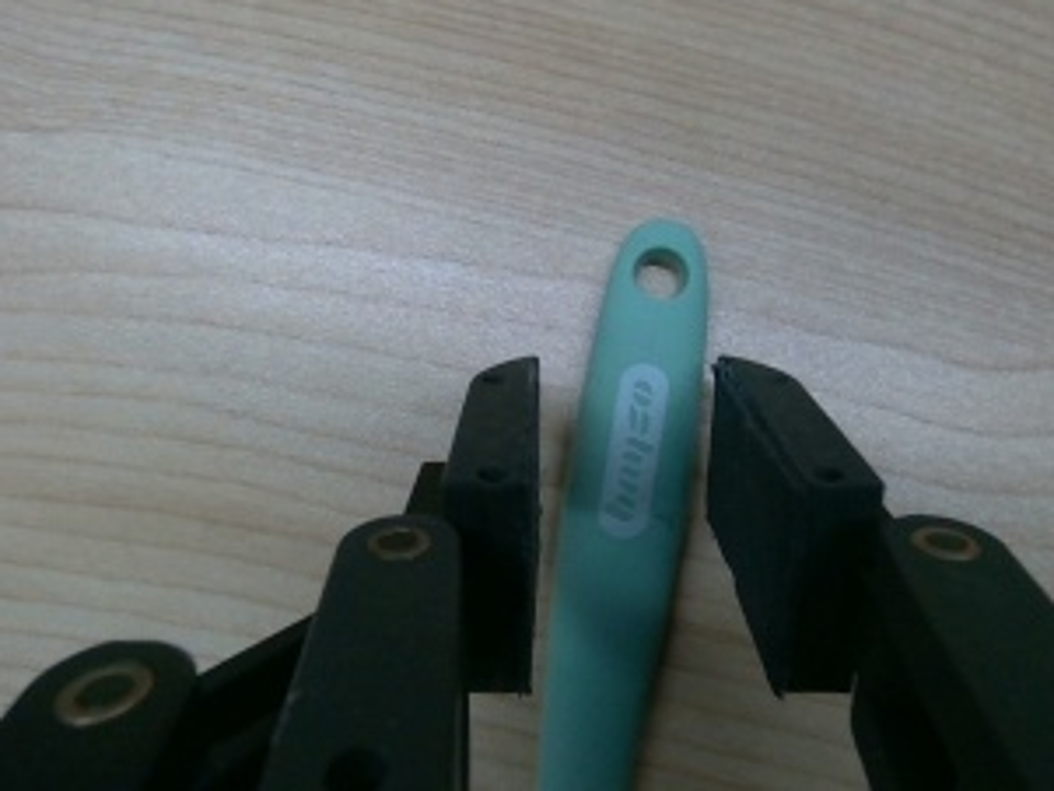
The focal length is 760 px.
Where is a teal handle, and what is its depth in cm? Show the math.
Position in the image: (628, 502)
Opposite edges: (568, 499), (685, 518)
Size in pixels = √((685 - 568)² + (518 - 499)²) = 119 px
True size ≈ 1.5 cm
Depth = focal length · true size / size in pixels = 760 · 1.5 / 119 = 9.6 cm
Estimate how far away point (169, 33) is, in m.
0.12
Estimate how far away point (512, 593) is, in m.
0.07
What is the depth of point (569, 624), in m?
0.09
